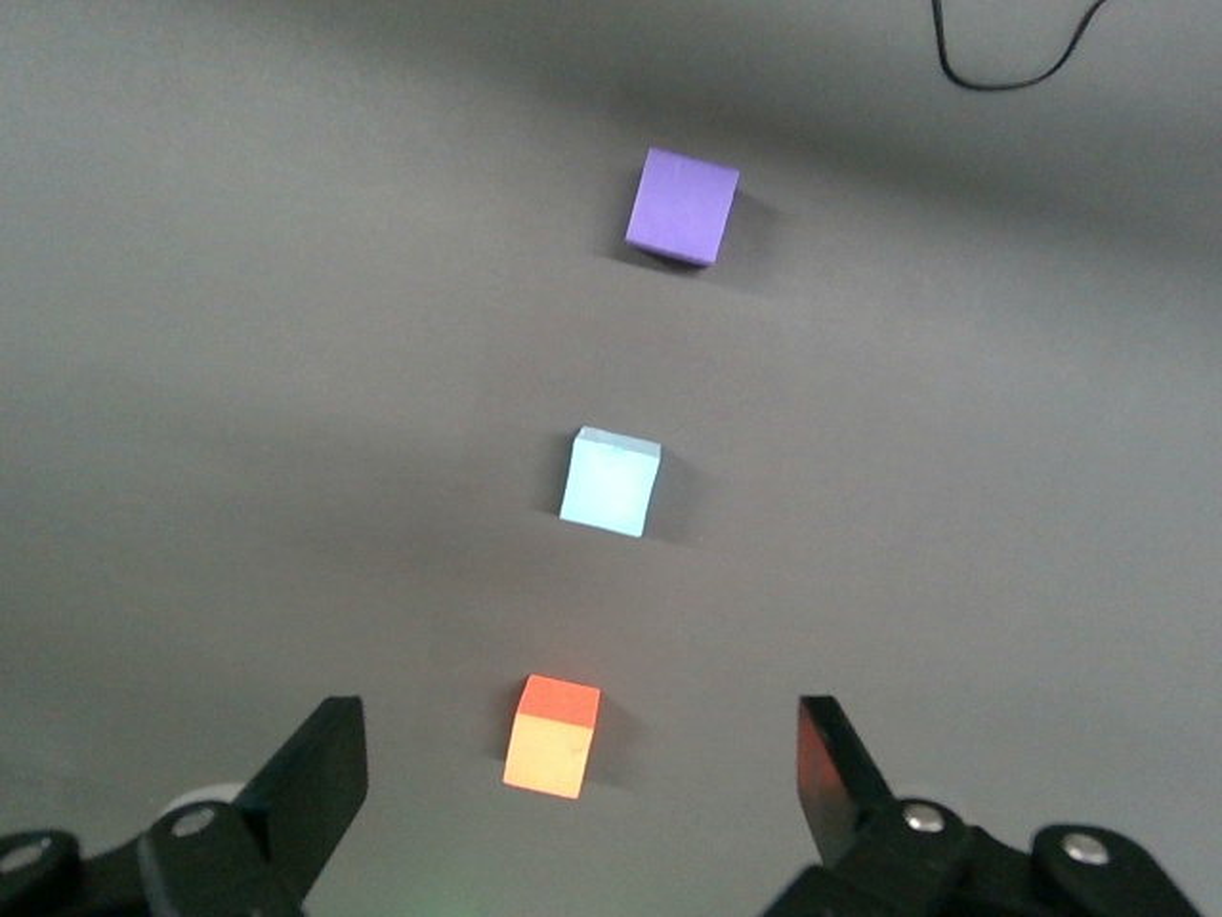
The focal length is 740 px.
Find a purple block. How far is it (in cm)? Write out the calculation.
Location: (684, 195)
Opposite edges: (668, 256), (694, 159)
Apparent span = √((694 − 668)² + (256 − 159)²) = 100 px
Physical span ≈ 6.3 cm
Distance from the camera = focal length × physical span / apparent span = 740 × 6.3 / 100 = 46.6 cm
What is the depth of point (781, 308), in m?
0.546
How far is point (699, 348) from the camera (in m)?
0.555
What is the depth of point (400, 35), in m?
0.522
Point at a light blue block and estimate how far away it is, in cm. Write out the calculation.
Location: (613, 469)
Opposite edges: (599, 526), (620, 437)
Apparent span = √((620 − 599)² + (526 − 437)²) = 91 px
Physical span ≈ 6.5 cm
Distance from the camera = focal length × physical span / apparent span = 740 × 6.5 / 91 = 52.9 cm
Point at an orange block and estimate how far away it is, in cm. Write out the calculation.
Location: (558, 711)
Opposite edges: (540, 792), (563, 681)
Apparent span = √((563 − 540)² + (792 − 681)²) = 113 px
Physical span ≈ 8.4 cm
Distance from the camera = focal length × physical span / apparent span = 740 × 8.4 / 113 = 55.0 cm
